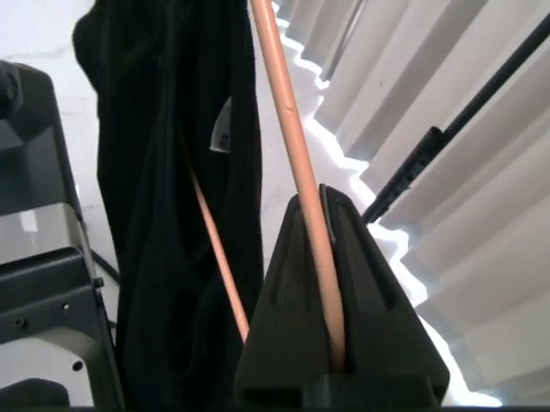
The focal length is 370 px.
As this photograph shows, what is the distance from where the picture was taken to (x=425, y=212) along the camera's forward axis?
129.0cm

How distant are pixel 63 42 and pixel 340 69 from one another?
1.160m

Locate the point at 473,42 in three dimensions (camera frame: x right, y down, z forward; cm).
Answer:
(57.3, -47.0, 103.9)

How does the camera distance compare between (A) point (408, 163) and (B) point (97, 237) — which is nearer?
(A) point (408, 163)

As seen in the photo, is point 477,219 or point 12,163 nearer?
point 12,163

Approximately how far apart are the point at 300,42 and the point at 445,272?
1431 millimetres

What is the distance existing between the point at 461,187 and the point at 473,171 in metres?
0.064

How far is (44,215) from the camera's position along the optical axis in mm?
350

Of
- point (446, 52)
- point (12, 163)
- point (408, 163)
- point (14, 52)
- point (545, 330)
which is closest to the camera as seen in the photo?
point (12, 163)

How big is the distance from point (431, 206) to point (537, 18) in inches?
24.17

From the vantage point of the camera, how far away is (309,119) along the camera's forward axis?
1.713 m

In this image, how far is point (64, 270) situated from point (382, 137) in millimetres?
1306

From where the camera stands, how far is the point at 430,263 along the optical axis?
1.267m

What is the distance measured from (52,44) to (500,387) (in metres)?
2.017

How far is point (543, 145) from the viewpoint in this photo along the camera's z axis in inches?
35.77

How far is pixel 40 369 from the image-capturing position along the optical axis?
295 mm

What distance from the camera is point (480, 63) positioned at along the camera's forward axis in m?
1.023

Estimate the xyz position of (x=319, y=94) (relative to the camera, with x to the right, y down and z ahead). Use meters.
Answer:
(0.223, -0.558, 1.841)

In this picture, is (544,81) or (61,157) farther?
(544,81)

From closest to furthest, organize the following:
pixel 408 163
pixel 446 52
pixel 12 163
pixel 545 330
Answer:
pixel 12 163 < pixel 408 163 < pixel 545 330 < pixel 446 52

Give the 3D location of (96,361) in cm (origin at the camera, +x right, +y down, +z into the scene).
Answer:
(-14.9, 13.1, 31.5)

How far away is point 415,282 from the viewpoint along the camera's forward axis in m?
1.317

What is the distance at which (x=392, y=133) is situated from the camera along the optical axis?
137.0cm
